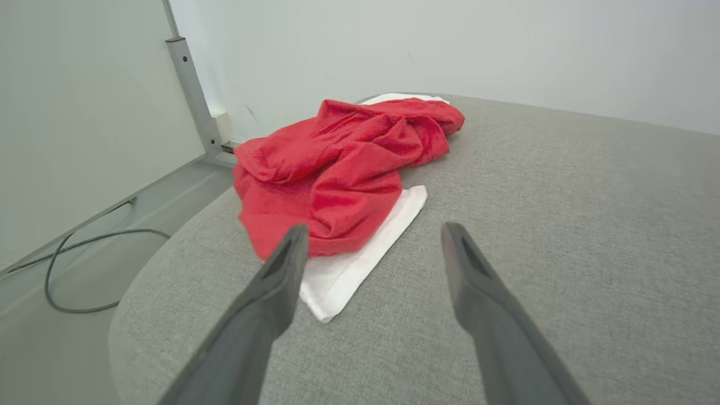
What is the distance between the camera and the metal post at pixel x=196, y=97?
858 millimeters, roughly.
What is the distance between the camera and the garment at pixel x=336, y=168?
255 millimeters, roughly.
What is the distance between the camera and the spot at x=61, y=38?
616 millimeters, roughly.
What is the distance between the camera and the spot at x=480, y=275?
83 millimeters, roughly.
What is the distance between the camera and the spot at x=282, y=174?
267 millimeters, roughly.
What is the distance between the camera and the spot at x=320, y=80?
788 millimeters, roughly.
